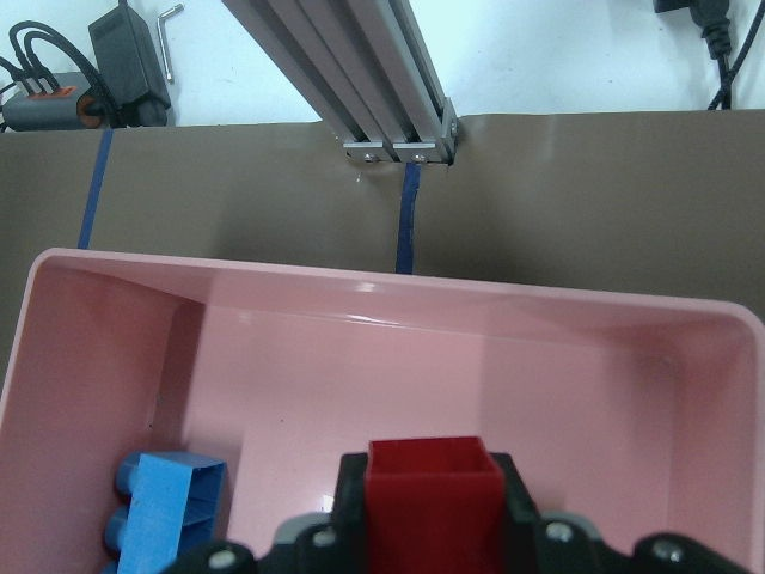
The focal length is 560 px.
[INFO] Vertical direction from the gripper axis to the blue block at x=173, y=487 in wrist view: Down.
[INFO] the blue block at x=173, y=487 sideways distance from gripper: Left: 131 mm.
